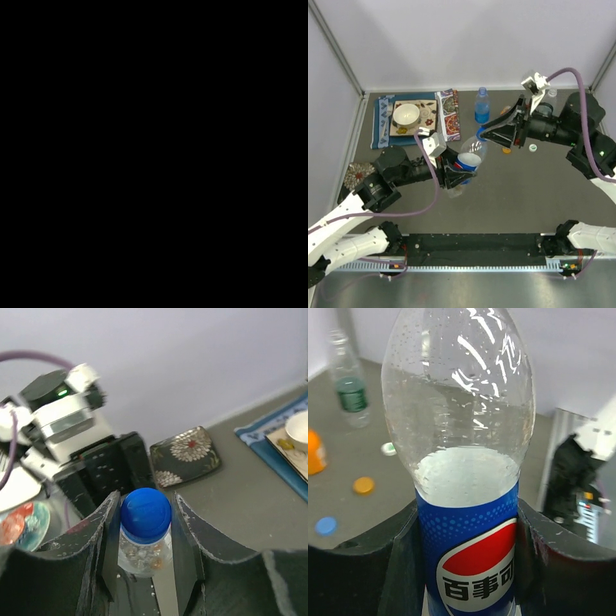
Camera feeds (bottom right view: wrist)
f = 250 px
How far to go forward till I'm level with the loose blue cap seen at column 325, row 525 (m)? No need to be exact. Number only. 0.13
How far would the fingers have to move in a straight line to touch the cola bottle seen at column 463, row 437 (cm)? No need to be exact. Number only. 7
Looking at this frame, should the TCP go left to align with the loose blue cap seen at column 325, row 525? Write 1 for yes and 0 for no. 1
